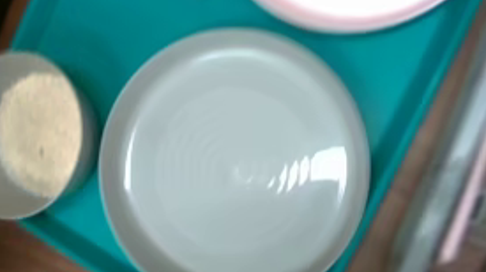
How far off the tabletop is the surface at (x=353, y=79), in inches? 0.0
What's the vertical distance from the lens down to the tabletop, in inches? 15.5
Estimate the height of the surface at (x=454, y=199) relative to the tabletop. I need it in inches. 2.1
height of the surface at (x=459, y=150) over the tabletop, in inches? 2.3
